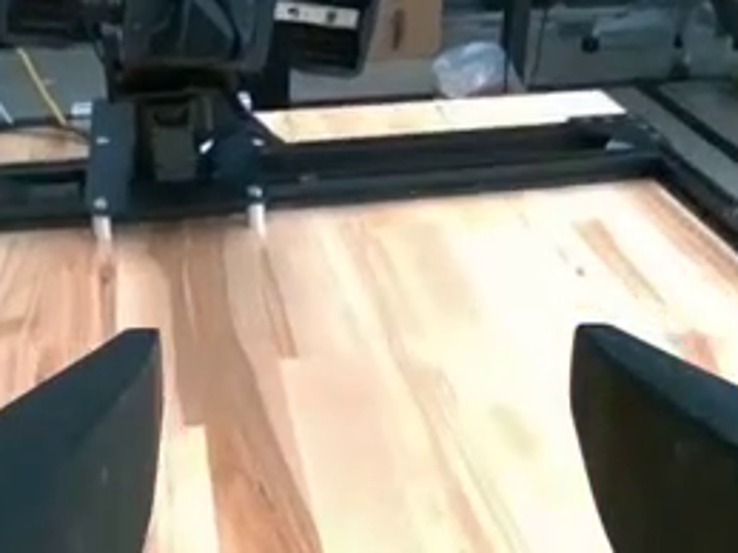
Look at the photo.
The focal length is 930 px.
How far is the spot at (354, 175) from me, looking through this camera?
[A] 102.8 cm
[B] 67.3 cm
B
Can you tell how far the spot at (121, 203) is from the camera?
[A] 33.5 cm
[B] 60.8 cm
B
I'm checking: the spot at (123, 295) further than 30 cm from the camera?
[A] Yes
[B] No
A
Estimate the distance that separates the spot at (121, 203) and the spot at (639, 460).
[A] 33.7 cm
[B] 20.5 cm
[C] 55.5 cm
C
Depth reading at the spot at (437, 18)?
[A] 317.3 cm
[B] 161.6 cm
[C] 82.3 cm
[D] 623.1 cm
A
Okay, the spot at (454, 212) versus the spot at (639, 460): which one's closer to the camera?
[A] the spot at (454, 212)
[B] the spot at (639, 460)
B
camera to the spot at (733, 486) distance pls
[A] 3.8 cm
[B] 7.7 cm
B
